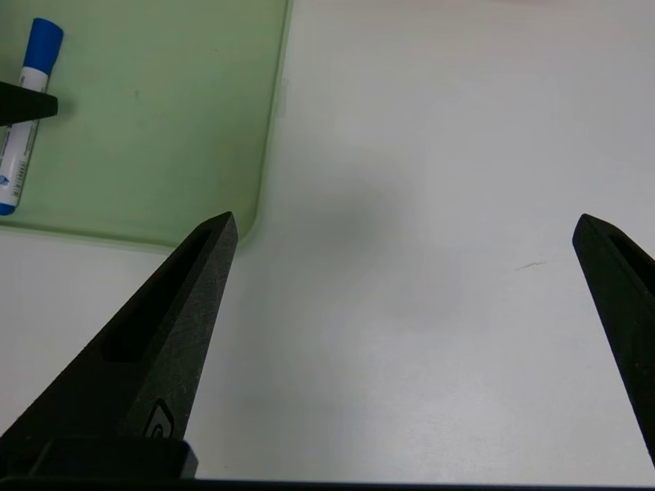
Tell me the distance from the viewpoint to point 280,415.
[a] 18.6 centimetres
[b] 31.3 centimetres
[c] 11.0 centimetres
b
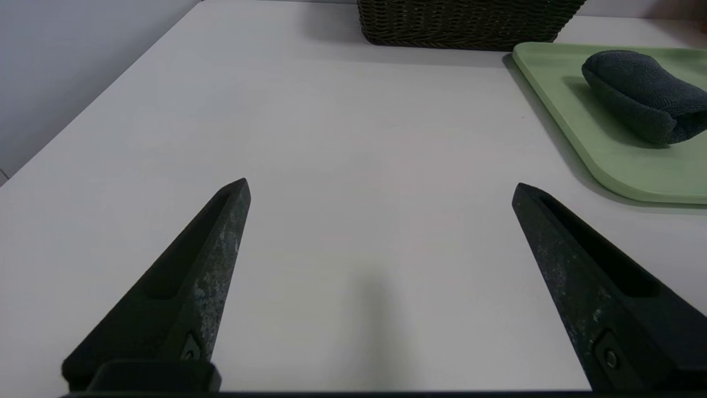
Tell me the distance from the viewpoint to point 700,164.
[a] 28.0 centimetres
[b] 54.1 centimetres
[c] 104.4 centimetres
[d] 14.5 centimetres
a
